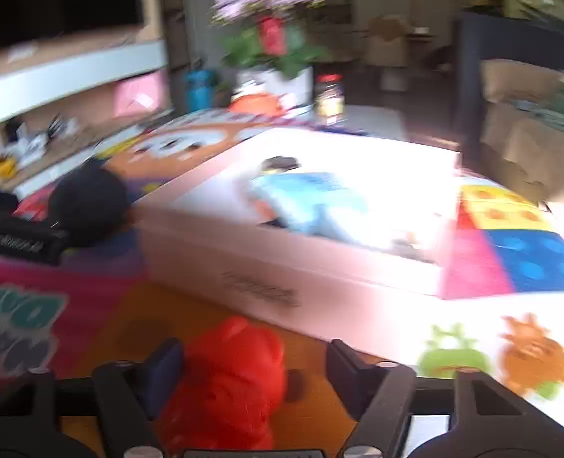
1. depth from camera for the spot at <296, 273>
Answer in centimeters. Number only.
20.0
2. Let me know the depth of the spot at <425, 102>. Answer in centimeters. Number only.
329.5
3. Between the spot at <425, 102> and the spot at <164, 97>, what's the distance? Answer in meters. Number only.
2.399
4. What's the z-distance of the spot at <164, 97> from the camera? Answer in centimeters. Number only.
242.0
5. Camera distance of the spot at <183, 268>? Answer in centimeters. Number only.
24.4
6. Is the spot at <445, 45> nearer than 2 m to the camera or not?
no
